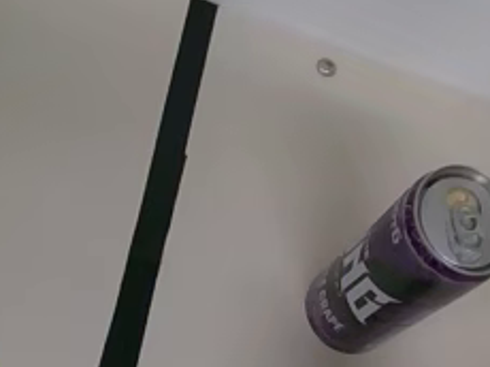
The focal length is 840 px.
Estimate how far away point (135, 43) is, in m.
0.52
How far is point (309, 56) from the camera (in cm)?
56.5
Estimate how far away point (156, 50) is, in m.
0.53
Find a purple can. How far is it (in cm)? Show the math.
Position in the image: (444, 237)
Edge pixels: (382, 216), (436, 307)
Apparent span = sqrt((436 - 382)^2 + (307 - 216)^2) = 106 px
Physical span ≈ 5.2 cm
Distance from the camera = focal length * physical span / apparent span = 840 * 5.2 / 106 = 41.2 cm
